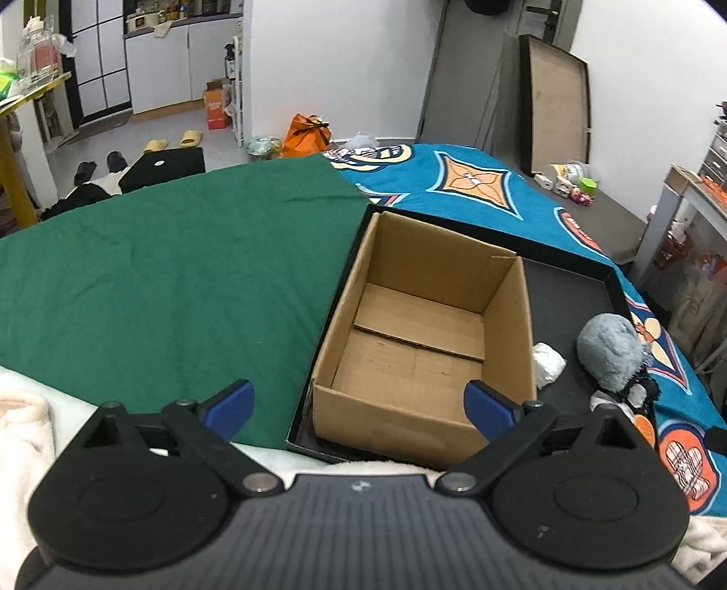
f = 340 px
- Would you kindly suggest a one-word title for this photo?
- Workspace
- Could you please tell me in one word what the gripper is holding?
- Nothing
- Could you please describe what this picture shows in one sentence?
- A black two-armed gripper with blue pads is in front of a table covered with green and patterned cloths, where an open, empty cardboard box sits on a black tray beside a few small objects, with a room in the background.
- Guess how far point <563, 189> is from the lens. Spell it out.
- seventy-four centimetres
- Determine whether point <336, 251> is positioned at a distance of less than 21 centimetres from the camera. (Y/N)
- N
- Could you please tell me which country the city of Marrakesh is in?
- Morocco
